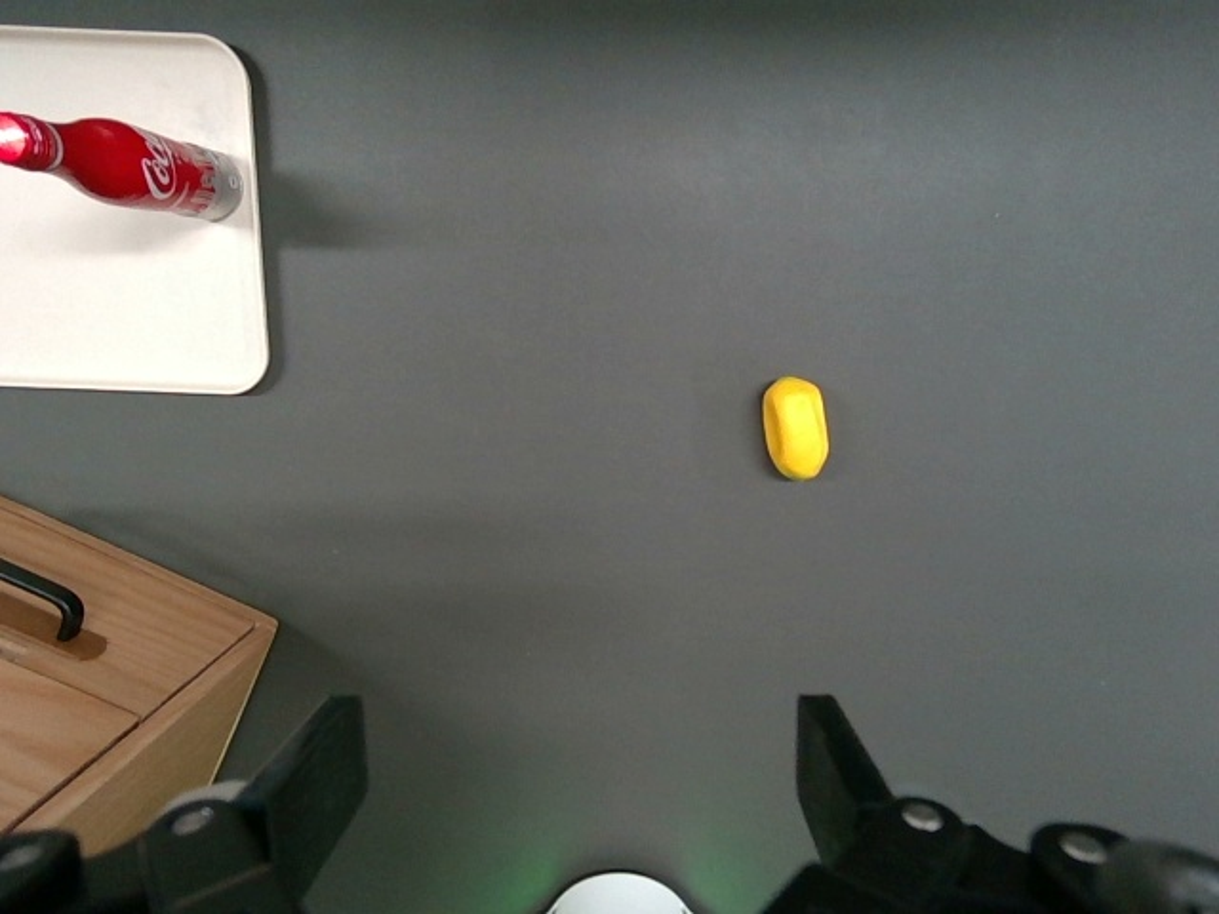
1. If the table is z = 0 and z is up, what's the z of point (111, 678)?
14.8 cm
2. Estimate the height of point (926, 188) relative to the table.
0.0 cm
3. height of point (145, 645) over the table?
10.4 cm
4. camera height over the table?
59.6 cm
